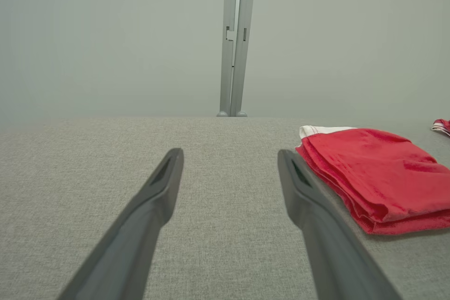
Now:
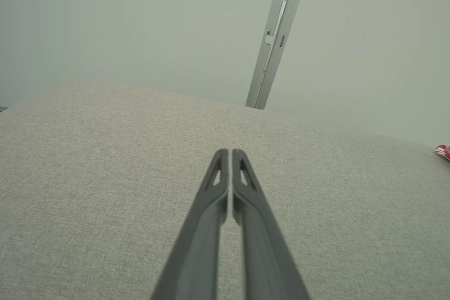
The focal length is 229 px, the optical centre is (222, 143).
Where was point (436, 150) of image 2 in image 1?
[433, 127]
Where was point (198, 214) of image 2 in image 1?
on the gripper
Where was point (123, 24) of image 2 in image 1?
[64, 48]
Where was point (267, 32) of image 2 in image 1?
[227, 28]
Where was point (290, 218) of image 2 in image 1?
[277, 280]
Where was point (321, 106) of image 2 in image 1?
[300, 96]
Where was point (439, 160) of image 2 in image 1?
[440, 137]
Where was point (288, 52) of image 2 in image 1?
[253, 45]
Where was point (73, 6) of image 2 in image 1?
[4, 39]
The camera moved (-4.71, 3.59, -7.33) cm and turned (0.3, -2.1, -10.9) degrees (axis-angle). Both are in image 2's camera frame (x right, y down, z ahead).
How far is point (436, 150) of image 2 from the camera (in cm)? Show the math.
Match in image 1: (433, 127)
Lens distortion: too large to triangulate
Estimated depth ≈ 51.8 cm
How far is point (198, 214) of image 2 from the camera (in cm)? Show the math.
Match in image 1: it moves with the camera, so can't triangulate
Estimated depth ≈ 7.0 cm
